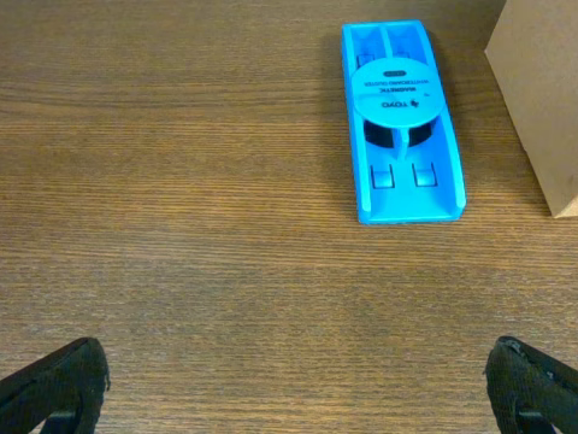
1. Please tell me the depth of pixel column 483, row 389 as seen from the camera. In cm, please. No need to be exact. Return JSON.
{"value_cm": 16}
2. 28 cm — is pixel column 571, row 191 closer than that to the camera? Return JSON.
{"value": true}
3. Is it pixel column 86, row 110 or pixel column 531, row 150 that's farther from the camera? Return JSON.
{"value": "pixel column 86, row 110"}
4. What's the camera depth reading for pixel column 196, row 53, in cm? No need to be exact. Return JSON.
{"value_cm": 28}
5. So how far away from us is pixel column 372, row 129 in this picture, in cm? No need to be exact. Return JSON.
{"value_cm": 21}
6. Please report the distance between the lens and pixel column 241, row 289. In cm, please. No need to be exact. Return JSON.
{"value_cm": 19}
